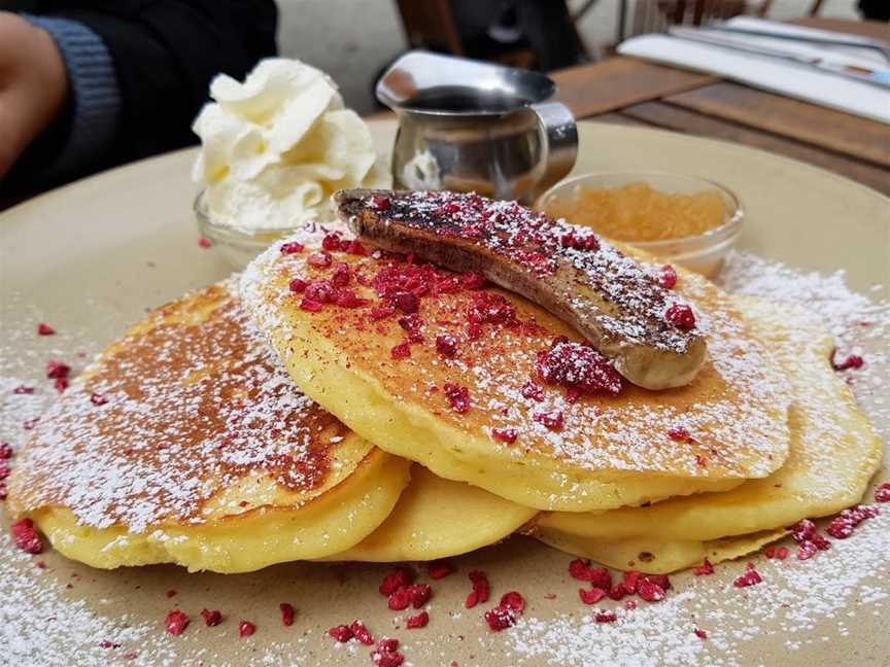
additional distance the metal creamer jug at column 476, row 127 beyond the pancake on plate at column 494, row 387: 9.9 cm
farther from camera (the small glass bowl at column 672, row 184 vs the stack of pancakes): The small glass bowl
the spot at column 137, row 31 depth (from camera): 49.5 cm
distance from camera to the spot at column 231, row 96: 38.3 cm
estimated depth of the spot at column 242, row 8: 54.8 cm
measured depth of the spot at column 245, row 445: 28.7 cm
